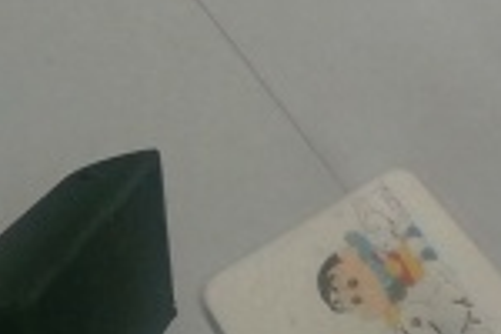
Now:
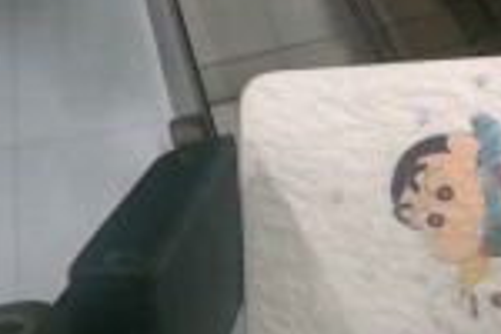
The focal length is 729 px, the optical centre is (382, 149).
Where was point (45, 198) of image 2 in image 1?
out of view
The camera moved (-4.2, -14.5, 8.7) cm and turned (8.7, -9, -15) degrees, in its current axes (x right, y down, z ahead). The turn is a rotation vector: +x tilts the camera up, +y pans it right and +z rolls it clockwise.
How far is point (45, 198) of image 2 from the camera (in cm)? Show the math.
Match in image 1: out of view, so can't triangulate
Estimated depth ≈ 21.9 cm
